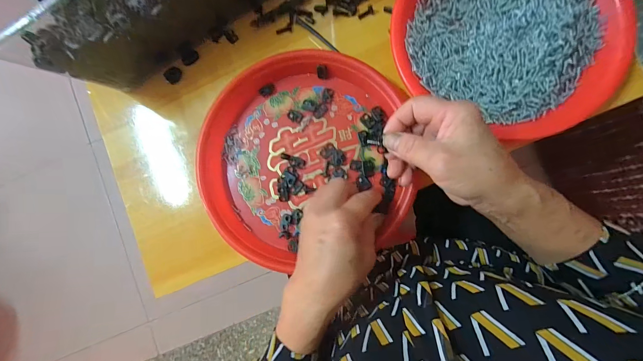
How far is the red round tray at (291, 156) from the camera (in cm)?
31.9
